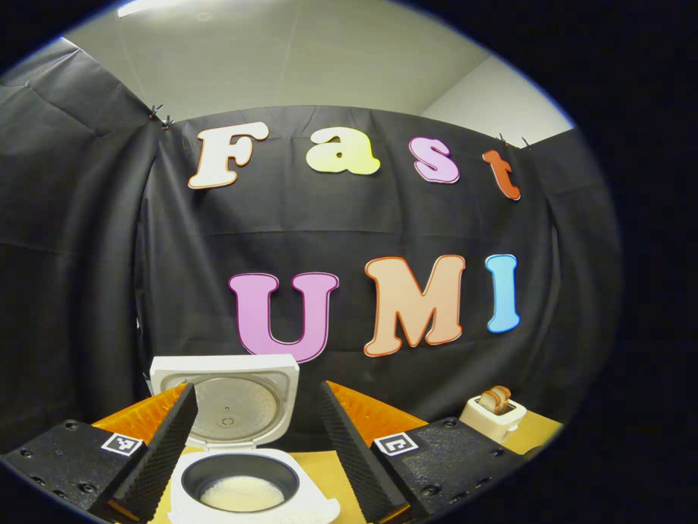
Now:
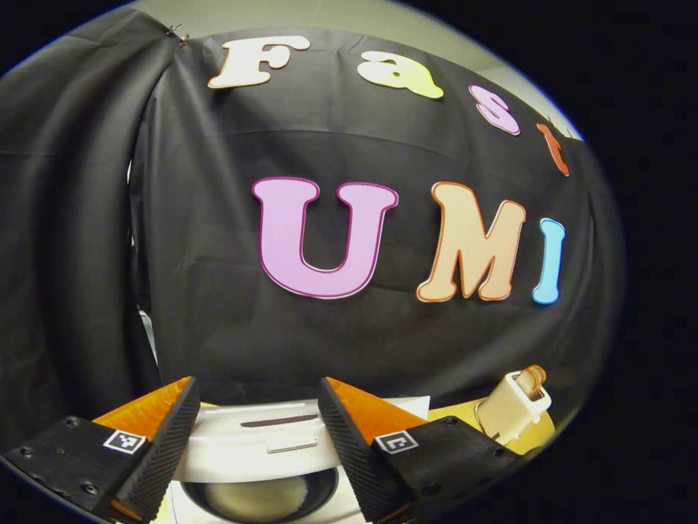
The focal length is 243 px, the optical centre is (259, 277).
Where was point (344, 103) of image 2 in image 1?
[294, 199]
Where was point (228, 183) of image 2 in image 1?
[210, 278]
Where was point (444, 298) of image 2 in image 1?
[391, 351]
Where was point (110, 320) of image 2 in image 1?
[122, 384]
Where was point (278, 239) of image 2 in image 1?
[251, 322]
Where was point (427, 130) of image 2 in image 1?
[363, 211]
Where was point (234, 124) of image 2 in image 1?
[211, 225]
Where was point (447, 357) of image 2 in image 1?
[412, 397]
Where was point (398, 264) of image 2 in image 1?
[347, 331]
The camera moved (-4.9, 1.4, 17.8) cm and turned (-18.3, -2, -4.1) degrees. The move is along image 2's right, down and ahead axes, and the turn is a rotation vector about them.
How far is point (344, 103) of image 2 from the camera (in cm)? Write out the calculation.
Match in image 1: (294, 199)
Lens distortion: too large to triangulate
Depth ≈ 43.1 cm
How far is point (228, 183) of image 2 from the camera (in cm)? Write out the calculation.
Match in image 1: (210, 278)
Lens distortion: too large to triangulate
Depth ≈ 56.3 cm
